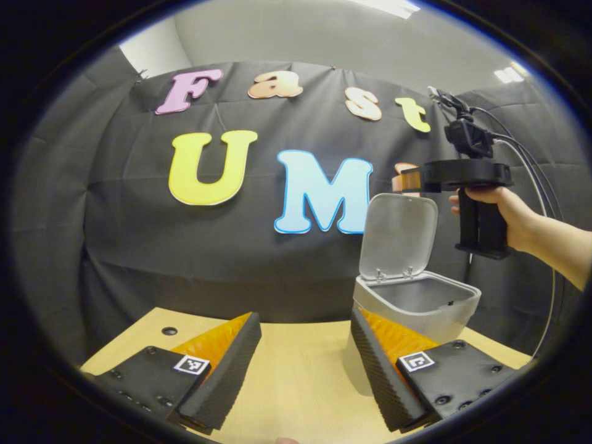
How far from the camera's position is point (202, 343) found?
0.274 feet

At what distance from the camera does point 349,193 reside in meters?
0.765

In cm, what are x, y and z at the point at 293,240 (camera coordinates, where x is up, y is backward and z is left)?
(-7.8, -71.4, 0.8)

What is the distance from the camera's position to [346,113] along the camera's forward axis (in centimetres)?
82.4

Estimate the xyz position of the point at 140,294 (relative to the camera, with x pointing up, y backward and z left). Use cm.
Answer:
(-35.7, -61.6, 69.5)

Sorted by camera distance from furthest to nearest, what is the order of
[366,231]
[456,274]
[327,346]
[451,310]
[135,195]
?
[456,274] > [135,195] > [327,346] > [366,231] > [451,310]

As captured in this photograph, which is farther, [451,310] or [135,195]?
[135,195]

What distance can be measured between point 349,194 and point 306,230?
24.3 centimetres

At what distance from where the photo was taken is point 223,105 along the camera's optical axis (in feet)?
2.402

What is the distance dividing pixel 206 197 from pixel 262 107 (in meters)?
0.530

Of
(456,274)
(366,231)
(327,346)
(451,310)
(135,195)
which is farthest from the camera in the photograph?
(456,274)

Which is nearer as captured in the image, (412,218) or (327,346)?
(412,218)

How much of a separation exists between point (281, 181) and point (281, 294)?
485 mm

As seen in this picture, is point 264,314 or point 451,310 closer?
point 451,310

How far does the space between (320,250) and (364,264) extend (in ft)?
0.990

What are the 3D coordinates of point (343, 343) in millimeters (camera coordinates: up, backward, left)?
(-467, -538, -160)

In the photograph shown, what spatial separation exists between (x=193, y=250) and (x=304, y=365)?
0.587 meters

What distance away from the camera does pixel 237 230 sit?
27.24 inches

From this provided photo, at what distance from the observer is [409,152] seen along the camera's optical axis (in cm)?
86.7

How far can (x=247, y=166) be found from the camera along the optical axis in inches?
28.45

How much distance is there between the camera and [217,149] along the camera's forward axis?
2.337 ft

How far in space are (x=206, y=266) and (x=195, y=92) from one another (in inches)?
38.13

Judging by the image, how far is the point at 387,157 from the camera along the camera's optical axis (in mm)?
836
